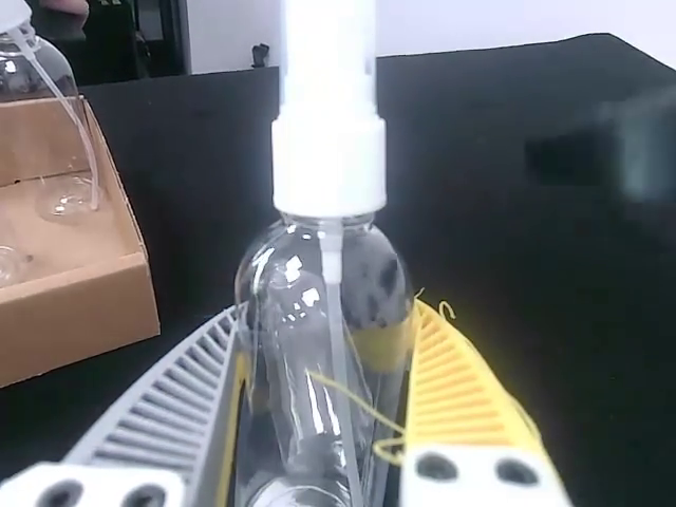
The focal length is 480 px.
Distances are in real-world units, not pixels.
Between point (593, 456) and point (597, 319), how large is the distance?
0.093 meters

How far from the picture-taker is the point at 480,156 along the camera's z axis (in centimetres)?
42.2

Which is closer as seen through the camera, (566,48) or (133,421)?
(133,421)

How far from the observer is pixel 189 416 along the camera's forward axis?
91 millimetres

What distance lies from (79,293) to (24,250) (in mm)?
102

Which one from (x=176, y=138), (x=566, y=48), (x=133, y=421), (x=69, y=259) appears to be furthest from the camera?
(x=566, y=48)

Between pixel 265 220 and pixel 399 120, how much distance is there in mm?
198

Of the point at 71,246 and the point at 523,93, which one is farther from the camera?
the point at 523,93

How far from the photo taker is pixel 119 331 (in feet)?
0.795

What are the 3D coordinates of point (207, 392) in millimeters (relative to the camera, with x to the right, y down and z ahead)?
(-24, 29, 97)

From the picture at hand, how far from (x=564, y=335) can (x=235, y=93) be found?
362 mm

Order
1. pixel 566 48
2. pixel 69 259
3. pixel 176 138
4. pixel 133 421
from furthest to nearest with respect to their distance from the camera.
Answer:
pixel 566 48
pixel 176 138
pixel 69 259
pixel 133 421

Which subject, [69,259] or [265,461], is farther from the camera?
[69,259]

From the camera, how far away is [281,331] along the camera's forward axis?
0.104 m

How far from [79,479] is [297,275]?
5.2cm

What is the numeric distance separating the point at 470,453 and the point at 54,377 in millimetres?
222

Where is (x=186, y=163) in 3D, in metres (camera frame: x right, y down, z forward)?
(-0.110, -0.066, 0.378)

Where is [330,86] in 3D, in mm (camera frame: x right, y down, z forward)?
(1, -31, 93)

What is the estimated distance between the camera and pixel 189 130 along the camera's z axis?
41.5 cm

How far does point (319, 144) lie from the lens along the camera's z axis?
0.313ft

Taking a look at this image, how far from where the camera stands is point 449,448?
0.260 ft

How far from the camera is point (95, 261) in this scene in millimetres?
291

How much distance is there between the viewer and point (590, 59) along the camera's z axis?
628mm
